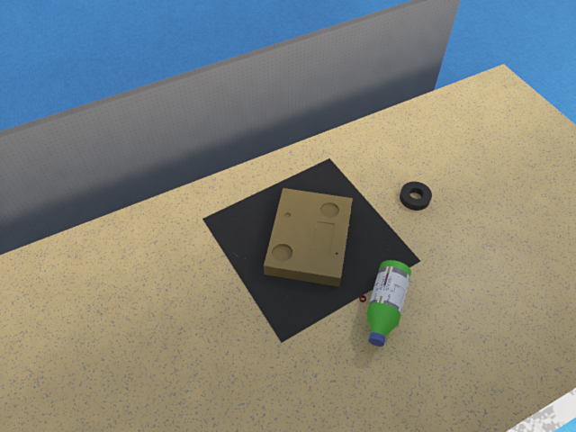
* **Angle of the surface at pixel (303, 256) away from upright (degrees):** 90°
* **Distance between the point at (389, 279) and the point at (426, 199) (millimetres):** 263 millimetres
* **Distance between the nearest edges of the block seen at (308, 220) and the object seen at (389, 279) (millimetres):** 67 millimetres
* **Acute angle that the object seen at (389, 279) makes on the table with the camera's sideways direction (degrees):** 70°
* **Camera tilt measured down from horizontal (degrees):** 54°
